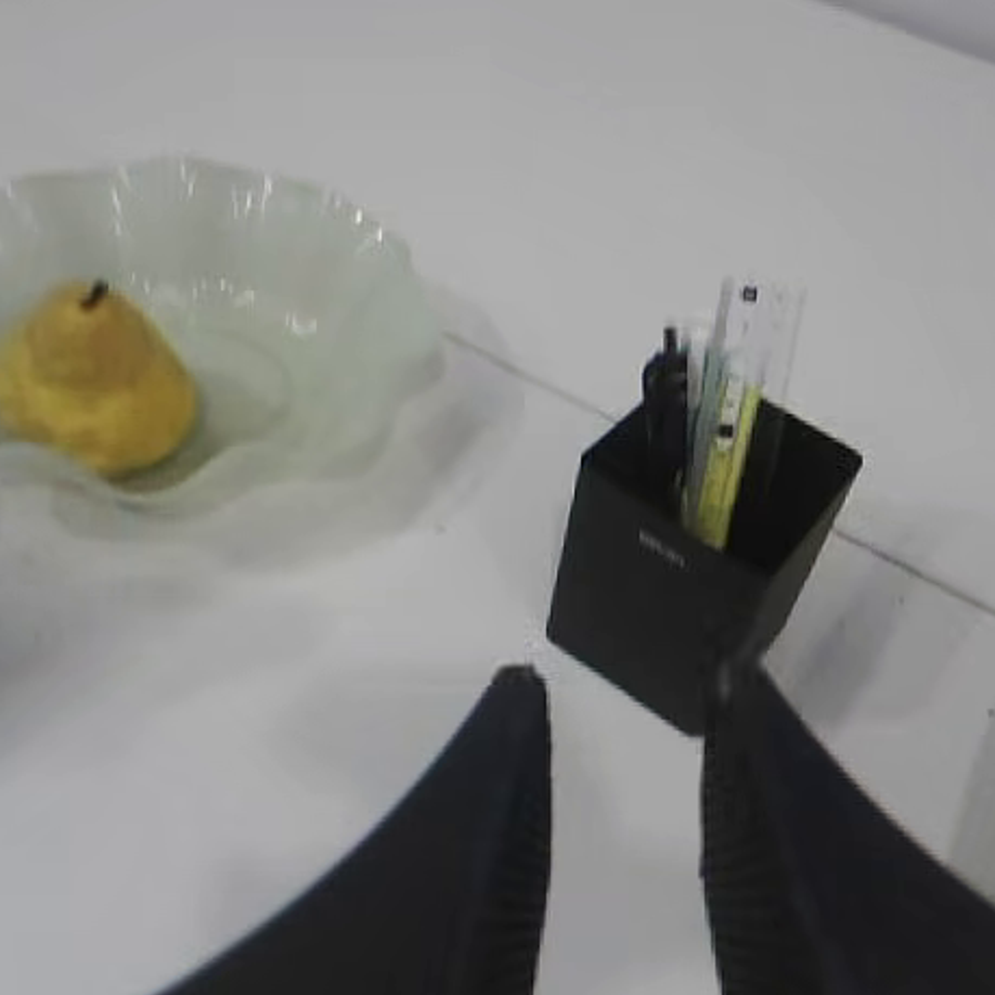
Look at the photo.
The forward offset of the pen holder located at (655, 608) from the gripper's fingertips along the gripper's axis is 21 centimeters.
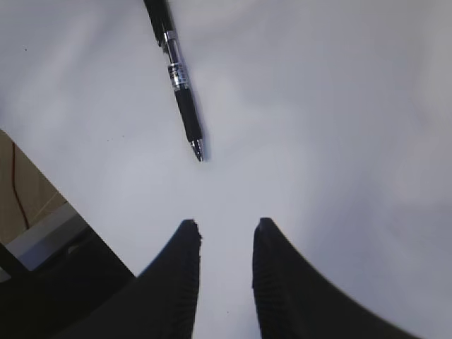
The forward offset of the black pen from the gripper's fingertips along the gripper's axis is 17 centimeters.
